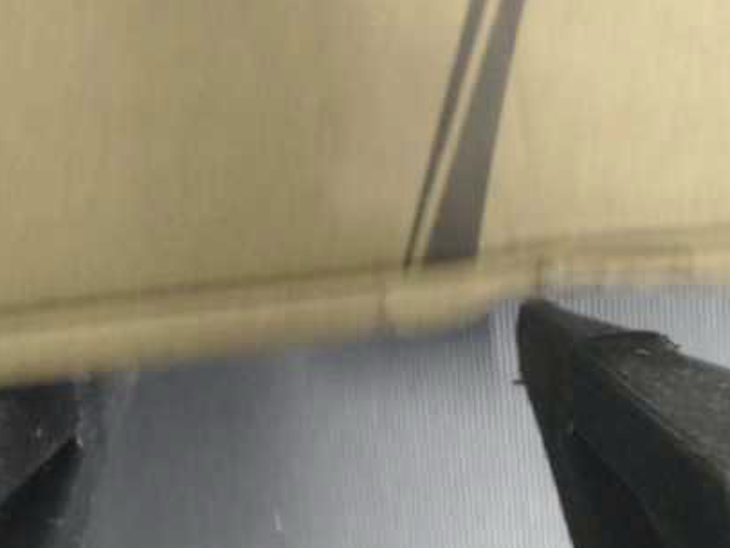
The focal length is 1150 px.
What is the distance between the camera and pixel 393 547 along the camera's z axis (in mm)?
194

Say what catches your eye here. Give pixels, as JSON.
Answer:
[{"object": "box", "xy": [157, 69]}]

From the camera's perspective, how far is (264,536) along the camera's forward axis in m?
0.20

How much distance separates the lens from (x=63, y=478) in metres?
0.14

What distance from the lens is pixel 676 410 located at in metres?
0.11

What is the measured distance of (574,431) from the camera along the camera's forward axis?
0.457ft

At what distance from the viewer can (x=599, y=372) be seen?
0.12 m
